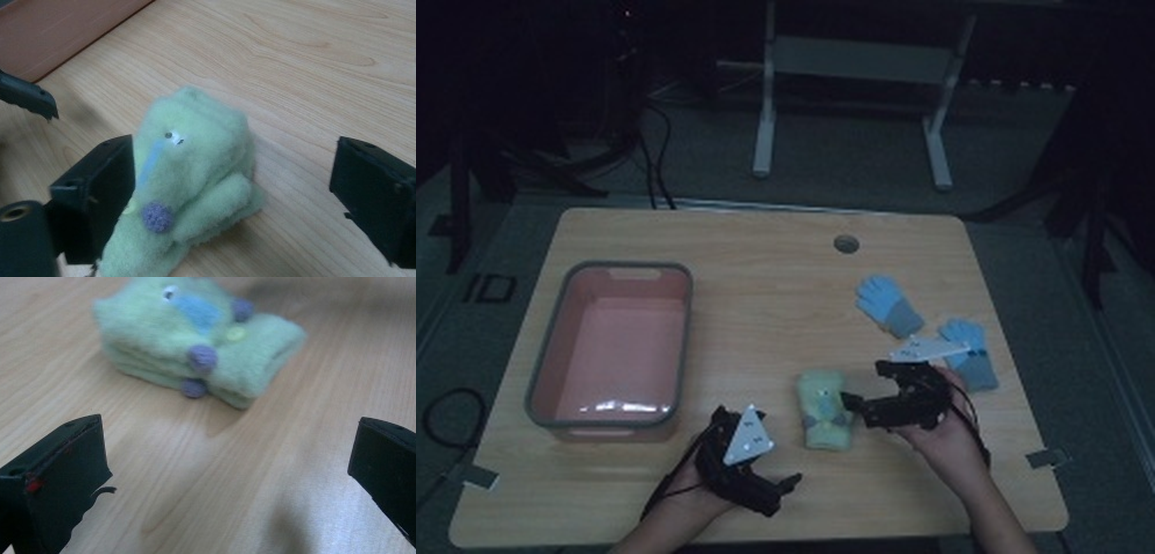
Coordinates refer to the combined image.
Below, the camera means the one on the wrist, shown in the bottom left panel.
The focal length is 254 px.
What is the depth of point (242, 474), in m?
0.129
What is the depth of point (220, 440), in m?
0.141
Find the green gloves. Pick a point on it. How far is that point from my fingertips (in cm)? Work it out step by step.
Where the fingertips would meet: pixel (225, 433), depth ≈ 11.4 cm
Green gloves: pixel (202, 337), depth ≈ 14.1 cm
Ahead = object depth - fingertip depth = 14.1 - 11.4 = 2.7 cm
Right of the fingertips ≈ -1.1 cm
Down from the fingertips ≈ -5.2 cm
Straight-line distance = √(ahead² + right² + down²) = √(2.7² + (-1.1)² + (-5.2)²) = 6.0 cm
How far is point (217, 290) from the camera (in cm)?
15.7
